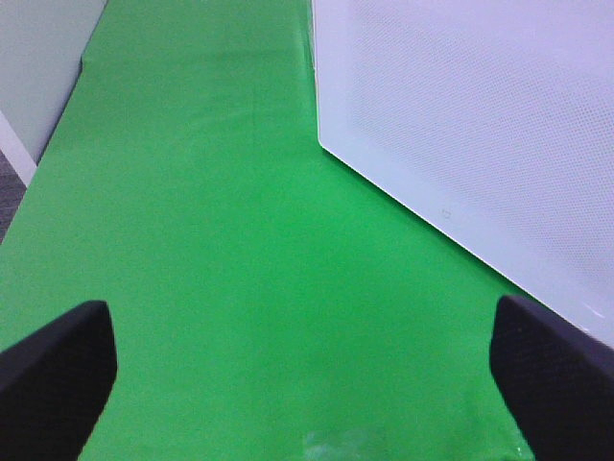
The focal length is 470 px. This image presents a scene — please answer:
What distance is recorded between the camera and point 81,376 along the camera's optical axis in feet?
0.340

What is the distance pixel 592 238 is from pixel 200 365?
308 mm

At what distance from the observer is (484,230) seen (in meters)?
0.410

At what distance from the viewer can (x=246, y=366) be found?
385mm

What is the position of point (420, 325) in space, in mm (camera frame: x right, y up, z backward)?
(97, -97, -399)

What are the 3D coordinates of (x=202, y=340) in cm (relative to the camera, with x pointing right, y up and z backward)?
(-8.7, -11.1, -40.3)

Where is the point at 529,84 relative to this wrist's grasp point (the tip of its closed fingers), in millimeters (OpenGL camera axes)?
(143, 112, -184)

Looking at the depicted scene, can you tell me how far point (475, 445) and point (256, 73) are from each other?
54.4 centimetres

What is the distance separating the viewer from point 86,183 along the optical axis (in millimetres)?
552

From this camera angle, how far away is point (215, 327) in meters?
0.410

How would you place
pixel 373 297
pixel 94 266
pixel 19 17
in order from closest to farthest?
pixel 373 297 < pixel 94 266 < pixel 19 17

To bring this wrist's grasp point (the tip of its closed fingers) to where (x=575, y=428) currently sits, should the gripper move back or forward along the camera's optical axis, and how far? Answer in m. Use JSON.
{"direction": "back", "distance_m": 0.031}

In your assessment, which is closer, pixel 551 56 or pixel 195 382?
pixel 551 56

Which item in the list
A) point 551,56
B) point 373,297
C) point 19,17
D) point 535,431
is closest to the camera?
point 535,431

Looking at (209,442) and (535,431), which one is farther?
(209,442)

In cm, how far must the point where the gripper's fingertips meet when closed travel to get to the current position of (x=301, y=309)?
30.1

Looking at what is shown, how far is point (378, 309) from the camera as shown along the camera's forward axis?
411mm

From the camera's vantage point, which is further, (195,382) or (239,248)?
(239,248)

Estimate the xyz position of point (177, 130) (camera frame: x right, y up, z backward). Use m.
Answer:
(-0.165, 0.103, -0.612)

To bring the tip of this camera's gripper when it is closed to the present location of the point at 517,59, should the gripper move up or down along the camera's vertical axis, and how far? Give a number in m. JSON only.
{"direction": "up", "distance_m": 0.127}

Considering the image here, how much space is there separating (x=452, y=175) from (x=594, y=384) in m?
0.335

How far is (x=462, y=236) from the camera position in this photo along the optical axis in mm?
436

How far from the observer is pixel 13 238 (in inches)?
19.66

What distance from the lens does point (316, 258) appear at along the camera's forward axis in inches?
17.85

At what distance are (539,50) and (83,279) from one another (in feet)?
1.390

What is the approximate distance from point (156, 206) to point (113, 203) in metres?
0.051

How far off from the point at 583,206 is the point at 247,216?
304 mm
